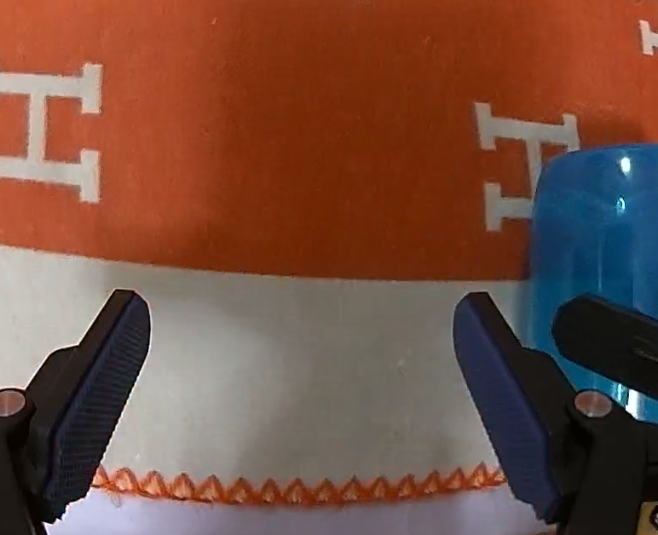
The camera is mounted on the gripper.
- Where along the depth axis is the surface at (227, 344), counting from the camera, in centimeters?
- 16.5 cm
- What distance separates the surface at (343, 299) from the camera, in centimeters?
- 17.1 cm
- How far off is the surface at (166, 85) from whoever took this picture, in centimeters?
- 15.5 cm
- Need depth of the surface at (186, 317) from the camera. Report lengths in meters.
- 0.162 m
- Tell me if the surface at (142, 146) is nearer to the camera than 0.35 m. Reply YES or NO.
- YES
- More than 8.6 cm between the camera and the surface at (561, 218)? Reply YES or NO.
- YES
